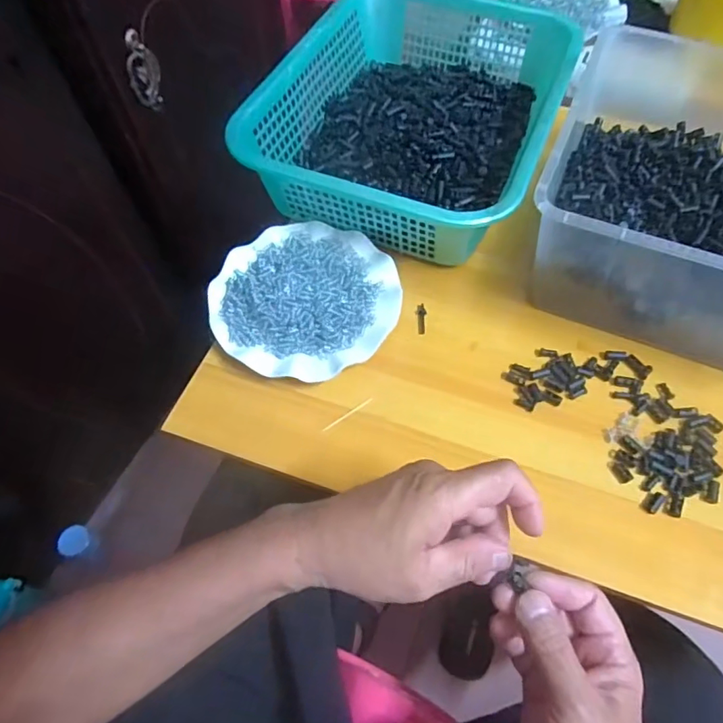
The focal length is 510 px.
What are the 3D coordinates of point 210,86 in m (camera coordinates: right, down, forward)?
(-0.211, -0.387, 0.740)

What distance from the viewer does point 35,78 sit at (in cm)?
55.8

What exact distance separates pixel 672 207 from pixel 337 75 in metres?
0.432

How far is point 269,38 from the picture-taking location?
32.47 inches

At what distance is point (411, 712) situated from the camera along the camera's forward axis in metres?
0.505

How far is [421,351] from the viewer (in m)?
0.499

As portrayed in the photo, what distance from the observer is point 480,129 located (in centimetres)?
58.3

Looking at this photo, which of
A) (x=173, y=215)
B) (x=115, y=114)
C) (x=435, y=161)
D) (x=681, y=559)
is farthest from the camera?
(x=173, y=215)

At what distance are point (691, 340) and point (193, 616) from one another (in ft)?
1.584

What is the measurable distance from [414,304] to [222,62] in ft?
1.625

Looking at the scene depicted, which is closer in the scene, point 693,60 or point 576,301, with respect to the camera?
point 576,301

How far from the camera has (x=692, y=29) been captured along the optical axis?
69.6 centimetres

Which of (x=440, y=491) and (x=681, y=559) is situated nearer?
(x=440, y=491)

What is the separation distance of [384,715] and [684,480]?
0.360 metres

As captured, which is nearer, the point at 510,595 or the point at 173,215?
the point at 510,595

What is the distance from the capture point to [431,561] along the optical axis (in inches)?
10.90

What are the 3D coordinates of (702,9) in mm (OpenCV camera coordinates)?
(461, -475, 678)

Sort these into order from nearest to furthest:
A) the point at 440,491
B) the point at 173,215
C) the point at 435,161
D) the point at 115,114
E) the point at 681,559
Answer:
the point at 440,491, the point at 681,559, the point at 435,161, the point at 115,114, the point at 173,215

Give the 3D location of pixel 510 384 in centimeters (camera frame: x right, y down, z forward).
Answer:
(14.0, 2.1, 47.4)

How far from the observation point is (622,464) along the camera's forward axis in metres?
0.429

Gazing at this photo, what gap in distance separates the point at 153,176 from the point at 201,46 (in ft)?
0.594

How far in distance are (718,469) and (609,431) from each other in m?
0.091

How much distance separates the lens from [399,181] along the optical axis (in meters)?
0.534
